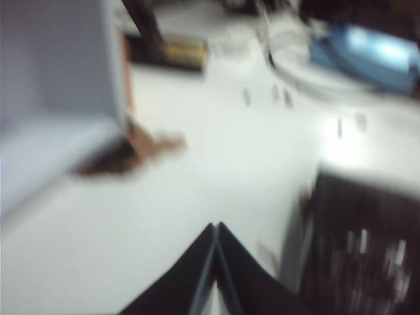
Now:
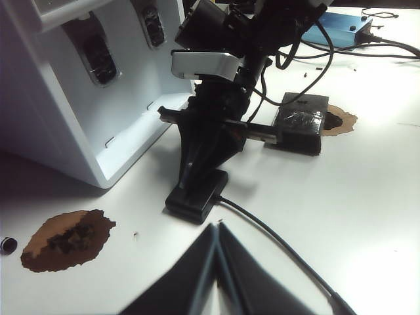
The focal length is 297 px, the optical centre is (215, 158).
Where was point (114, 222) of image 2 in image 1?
out of view
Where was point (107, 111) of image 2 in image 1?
out of view
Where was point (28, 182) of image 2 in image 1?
out of view
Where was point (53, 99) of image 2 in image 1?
out of view
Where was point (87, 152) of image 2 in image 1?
out of view
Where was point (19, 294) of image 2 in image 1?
out of view
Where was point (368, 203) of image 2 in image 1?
out of view
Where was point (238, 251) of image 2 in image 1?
on the gripper
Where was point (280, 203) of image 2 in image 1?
out of view
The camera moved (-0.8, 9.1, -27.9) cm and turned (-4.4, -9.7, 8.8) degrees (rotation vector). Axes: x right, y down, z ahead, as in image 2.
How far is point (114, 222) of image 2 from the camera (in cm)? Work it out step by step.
Same point in image 1: out of view, so can't triangulate
Depth ≈ 36.1 cm
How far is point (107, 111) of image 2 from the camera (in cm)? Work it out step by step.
Same point in image 1: out of view, so can't triangulate
Depth ≈ 41.6 cm
